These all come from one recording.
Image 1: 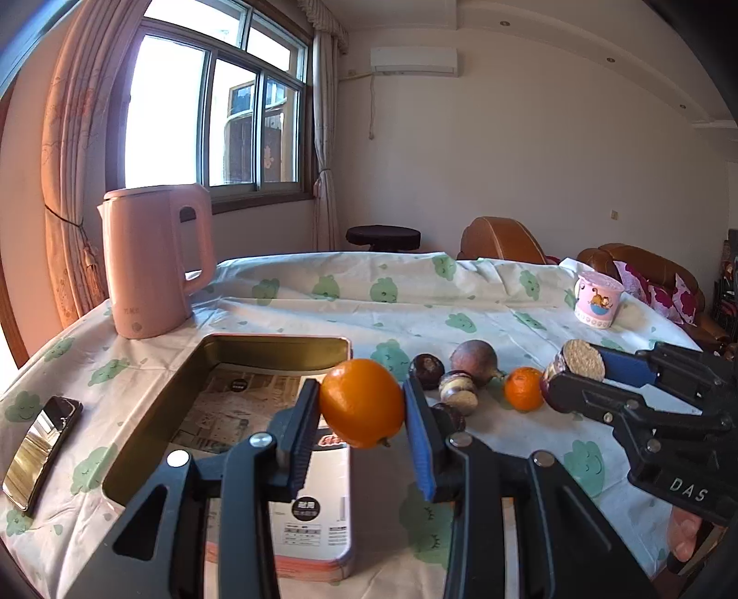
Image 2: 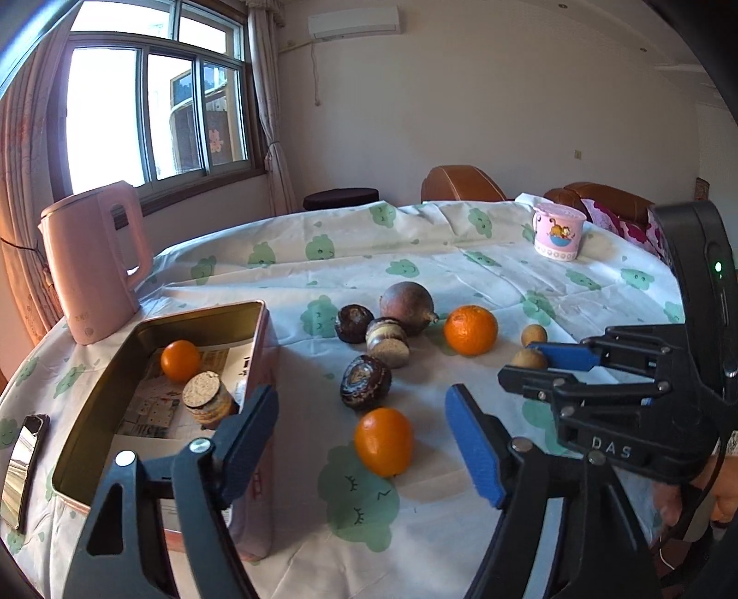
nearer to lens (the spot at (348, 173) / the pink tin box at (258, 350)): The pink tin box at (258, 350)
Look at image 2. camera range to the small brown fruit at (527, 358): 155 millimetres
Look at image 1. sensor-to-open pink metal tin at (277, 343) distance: 264 millimetres
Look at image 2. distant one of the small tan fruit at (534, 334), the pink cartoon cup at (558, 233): The pink cartoon cup
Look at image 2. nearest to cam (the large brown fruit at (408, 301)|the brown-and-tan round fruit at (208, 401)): The brown-and-tan round fruit
